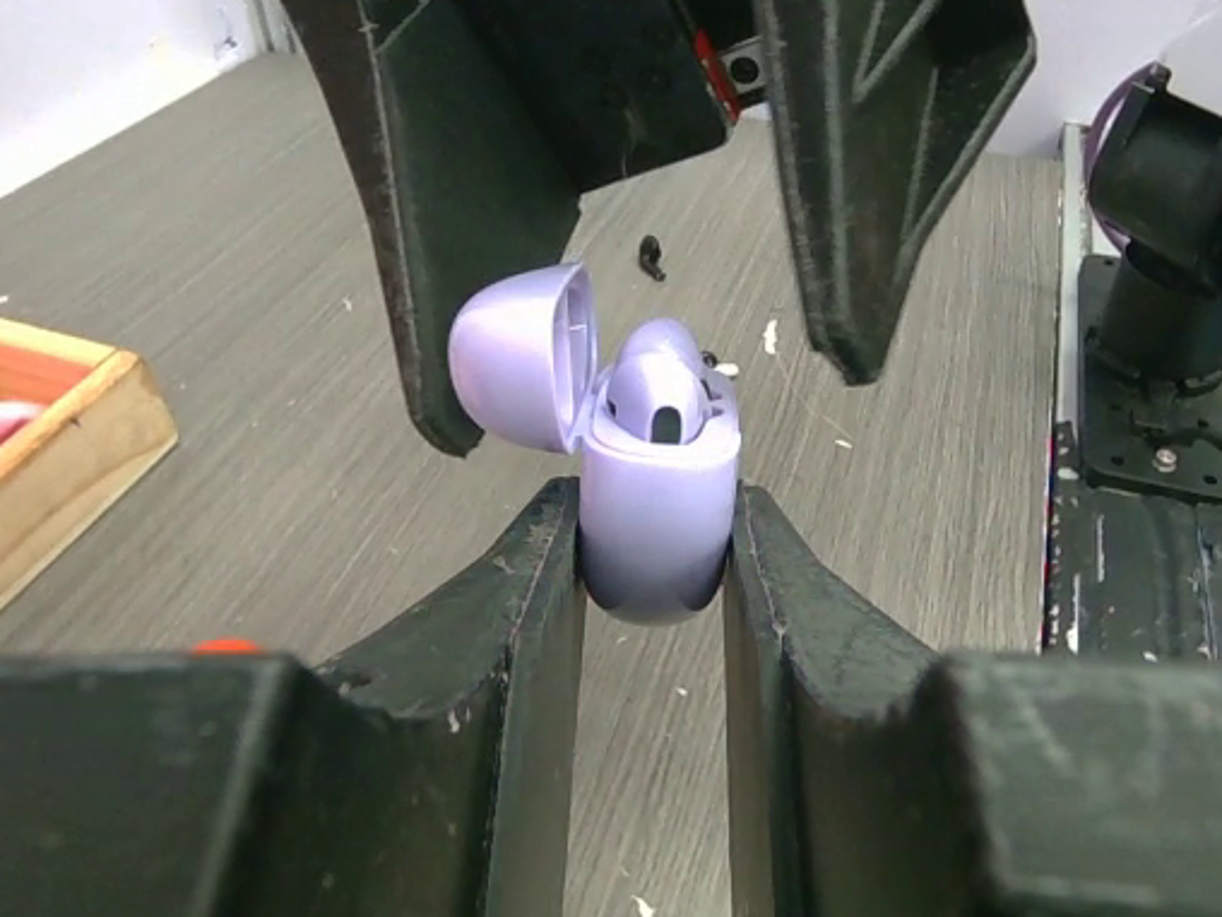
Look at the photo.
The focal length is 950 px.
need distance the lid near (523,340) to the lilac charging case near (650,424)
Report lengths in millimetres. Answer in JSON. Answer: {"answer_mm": 19}
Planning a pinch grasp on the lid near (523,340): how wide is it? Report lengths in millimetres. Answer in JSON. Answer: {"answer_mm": 21}
